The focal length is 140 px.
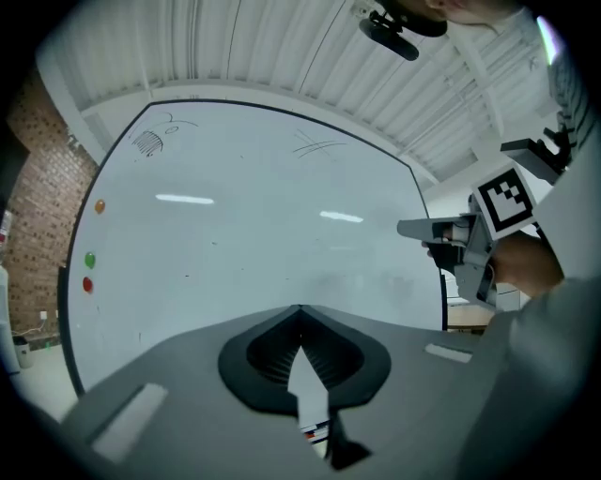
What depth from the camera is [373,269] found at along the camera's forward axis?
32.9 centimetres

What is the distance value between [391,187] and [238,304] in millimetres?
600

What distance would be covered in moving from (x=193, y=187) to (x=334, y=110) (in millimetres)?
1949

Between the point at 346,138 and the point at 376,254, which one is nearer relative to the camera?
the point at 376,254

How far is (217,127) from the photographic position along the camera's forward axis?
0.960 feet

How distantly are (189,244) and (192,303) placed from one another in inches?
4.00

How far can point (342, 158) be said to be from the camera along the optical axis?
1.351ft

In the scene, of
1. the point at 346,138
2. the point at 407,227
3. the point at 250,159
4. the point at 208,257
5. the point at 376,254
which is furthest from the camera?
the point at 346,138

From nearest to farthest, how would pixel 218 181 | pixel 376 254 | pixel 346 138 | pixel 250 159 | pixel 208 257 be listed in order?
pixel 208 257 → pixel 218 181 → pixel 250 159 → pixel 376 254 → pixel 346 138

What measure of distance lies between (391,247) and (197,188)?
50.7cm

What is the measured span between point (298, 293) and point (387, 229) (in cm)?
32.8

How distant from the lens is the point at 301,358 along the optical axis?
0.22 metres

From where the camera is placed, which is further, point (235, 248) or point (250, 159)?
point (250, 159)

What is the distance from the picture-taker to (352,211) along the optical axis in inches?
14.09

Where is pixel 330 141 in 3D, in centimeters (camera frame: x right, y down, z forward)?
(9.8, -33.4, 42.1)

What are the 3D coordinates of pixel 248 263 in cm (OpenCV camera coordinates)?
(-9.3, 4.4, 23.9)

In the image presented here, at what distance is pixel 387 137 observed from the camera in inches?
65.42

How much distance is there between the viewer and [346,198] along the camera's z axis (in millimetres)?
363

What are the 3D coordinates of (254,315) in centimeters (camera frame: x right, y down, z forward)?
(-8.1, 13.3, 22.1)

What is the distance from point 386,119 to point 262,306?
2454mm

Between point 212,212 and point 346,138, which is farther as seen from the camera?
point 346,138

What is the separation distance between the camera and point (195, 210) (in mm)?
229

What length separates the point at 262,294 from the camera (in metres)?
0.23
